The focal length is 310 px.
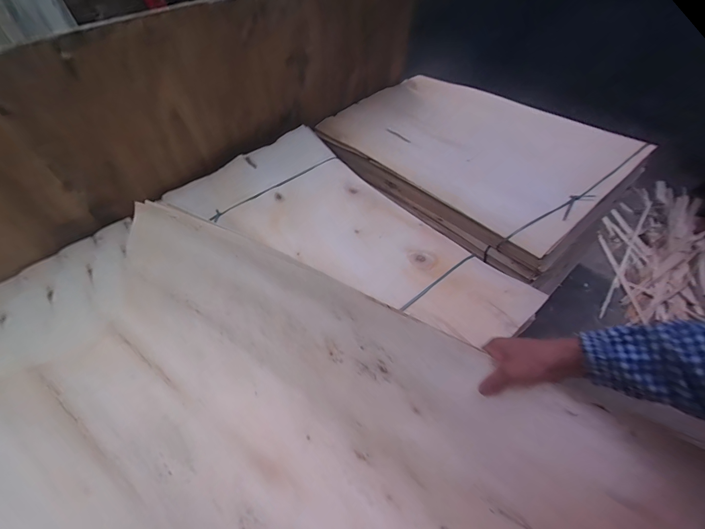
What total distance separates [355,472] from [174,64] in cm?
128.1

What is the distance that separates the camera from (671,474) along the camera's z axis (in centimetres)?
35.5

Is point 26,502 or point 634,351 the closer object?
point 634,351

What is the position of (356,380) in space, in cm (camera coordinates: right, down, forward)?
(0.8, 22.3, 60.3)

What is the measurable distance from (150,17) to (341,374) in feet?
3.690

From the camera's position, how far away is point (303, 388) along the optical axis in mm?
673

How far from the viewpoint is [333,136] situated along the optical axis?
1.532 metres

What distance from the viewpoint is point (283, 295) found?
2.260 feet

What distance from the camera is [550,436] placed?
0.413 metres

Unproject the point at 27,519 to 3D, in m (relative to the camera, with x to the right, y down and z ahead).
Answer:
(-0.492, 0.387, 0.475)

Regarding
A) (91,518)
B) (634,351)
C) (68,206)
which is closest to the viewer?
(634,351)

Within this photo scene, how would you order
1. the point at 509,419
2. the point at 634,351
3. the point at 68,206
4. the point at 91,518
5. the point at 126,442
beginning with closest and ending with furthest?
the point at 634,351
the point at 509,419
the point at 91,518
the point at 126,442
the point at 68,206

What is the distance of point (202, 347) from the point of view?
2.676 feet

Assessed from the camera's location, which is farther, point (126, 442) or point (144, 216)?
point (144, 216)

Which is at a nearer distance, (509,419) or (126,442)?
(509,419)

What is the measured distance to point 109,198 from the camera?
1184 millimetres

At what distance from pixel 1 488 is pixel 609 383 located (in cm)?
92.2

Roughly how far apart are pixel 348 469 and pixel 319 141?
1271 mm

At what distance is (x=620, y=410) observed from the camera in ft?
1.260

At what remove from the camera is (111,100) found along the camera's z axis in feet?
3.285

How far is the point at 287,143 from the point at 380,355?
117.2 centimetres

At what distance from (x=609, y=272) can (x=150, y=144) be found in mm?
2436

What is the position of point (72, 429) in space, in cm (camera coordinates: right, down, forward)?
(-59.0, 34.8, 65.9)
